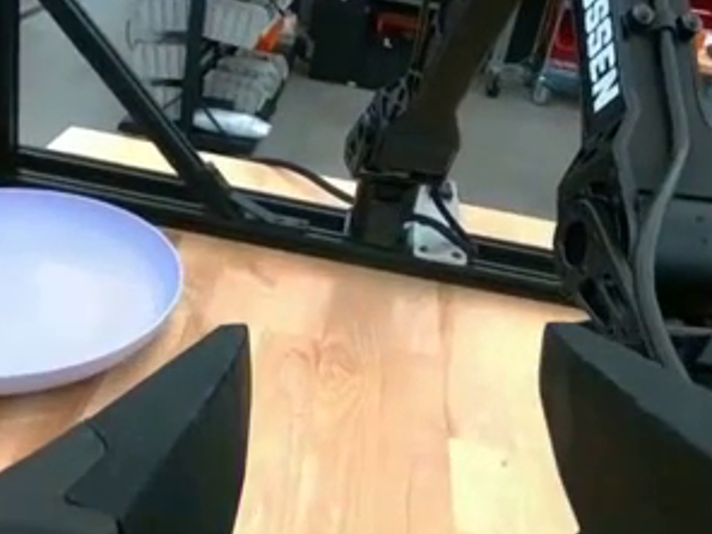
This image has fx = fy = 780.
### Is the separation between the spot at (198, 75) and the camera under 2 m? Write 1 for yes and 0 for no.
0

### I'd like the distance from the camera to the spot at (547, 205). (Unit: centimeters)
266.0 cm

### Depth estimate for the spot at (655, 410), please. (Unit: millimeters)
79 mm

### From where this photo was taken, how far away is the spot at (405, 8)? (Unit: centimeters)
328.7 cm

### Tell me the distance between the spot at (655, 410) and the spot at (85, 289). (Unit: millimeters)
520 mm

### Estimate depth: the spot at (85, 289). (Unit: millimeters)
548 mm

